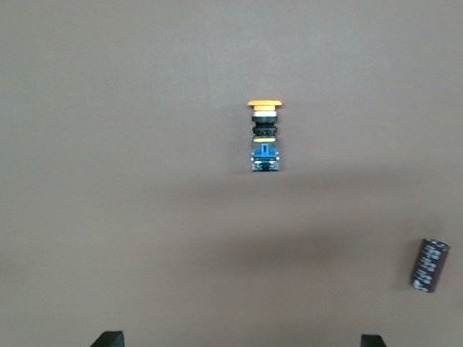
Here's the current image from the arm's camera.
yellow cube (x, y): not found
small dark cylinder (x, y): (430, 265)
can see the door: no
